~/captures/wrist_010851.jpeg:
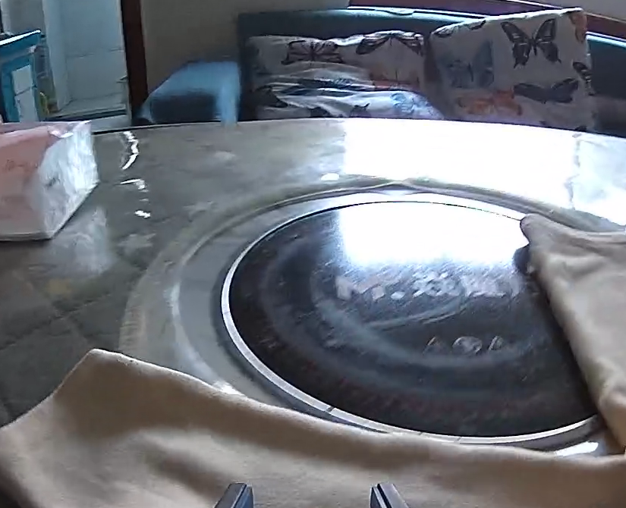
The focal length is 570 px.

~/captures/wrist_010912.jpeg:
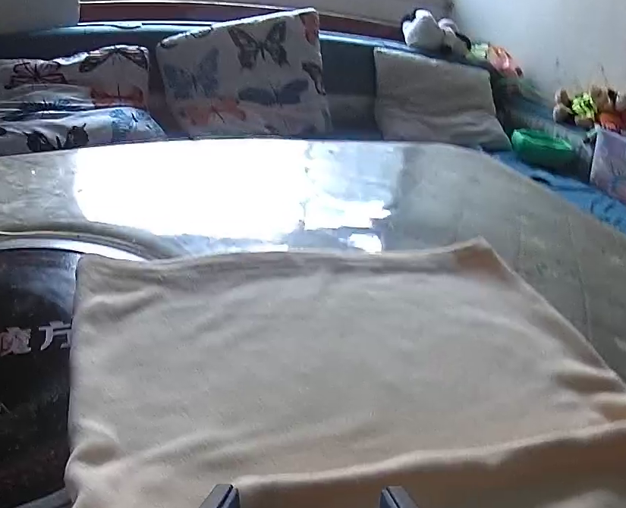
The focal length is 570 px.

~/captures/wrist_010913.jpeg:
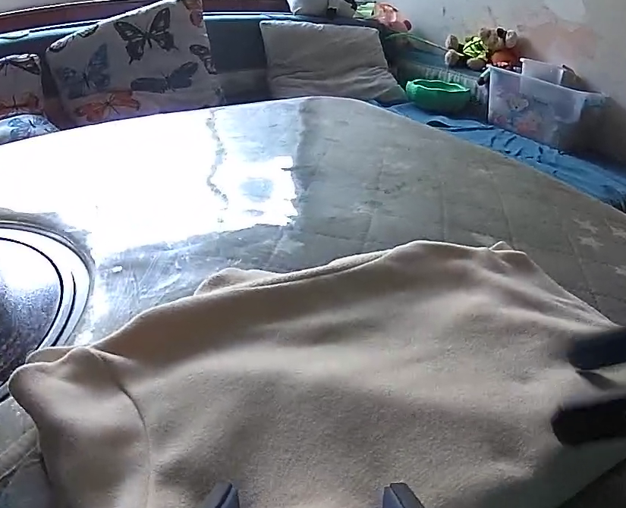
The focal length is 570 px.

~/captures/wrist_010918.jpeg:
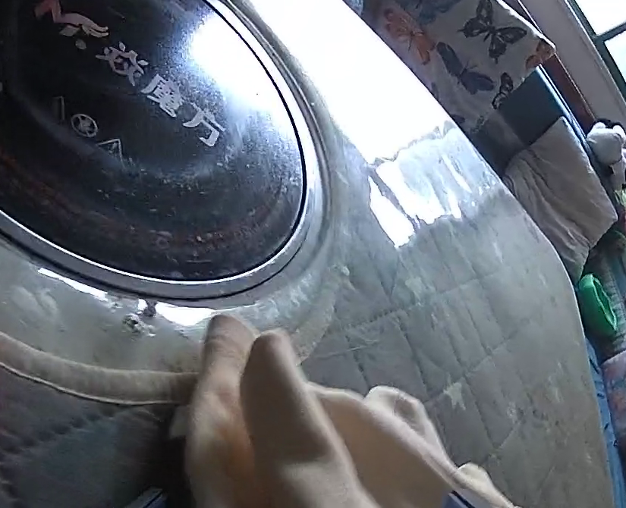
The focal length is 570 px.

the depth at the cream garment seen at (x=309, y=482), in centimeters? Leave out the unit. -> 14.3
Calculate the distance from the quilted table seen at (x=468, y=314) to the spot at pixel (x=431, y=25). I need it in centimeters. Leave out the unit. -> 169.2
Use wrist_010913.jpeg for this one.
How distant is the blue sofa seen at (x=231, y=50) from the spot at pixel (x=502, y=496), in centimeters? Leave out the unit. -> 228.9
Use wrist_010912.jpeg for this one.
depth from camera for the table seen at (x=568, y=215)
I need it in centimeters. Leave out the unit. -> 54.6
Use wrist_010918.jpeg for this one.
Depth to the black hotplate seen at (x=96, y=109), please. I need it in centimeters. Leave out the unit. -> 21.4
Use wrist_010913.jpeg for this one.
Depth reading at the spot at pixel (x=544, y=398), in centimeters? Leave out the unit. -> 19.0
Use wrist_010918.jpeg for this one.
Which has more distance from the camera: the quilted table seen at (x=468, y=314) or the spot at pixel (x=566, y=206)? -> spot at pixel (x=566, y=206)
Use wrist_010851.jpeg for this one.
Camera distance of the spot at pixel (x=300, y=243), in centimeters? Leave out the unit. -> 31.6
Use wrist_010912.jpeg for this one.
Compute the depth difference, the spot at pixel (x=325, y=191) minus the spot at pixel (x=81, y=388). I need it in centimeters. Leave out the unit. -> 25.4
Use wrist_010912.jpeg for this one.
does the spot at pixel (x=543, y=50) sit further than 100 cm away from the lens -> yes
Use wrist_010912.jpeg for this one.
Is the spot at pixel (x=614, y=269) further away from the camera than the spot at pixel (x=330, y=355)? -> yes
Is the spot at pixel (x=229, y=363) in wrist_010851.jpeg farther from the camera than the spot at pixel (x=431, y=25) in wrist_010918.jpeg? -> no
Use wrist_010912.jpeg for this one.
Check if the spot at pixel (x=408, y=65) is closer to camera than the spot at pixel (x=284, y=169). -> no
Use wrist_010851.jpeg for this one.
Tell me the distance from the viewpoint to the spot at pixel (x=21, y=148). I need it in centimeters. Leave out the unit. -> 31.8
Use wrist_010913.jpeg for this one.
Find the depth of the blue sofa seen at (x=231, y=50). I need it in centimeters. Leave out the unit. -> 222.4
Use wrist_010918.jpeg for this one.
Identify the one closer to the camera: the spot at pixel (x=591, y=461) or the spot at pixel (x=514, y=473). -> spot at pixel (x=514, y=473)
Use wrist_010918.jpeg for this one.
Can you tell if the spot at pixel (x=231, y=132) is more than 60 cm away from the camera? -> no
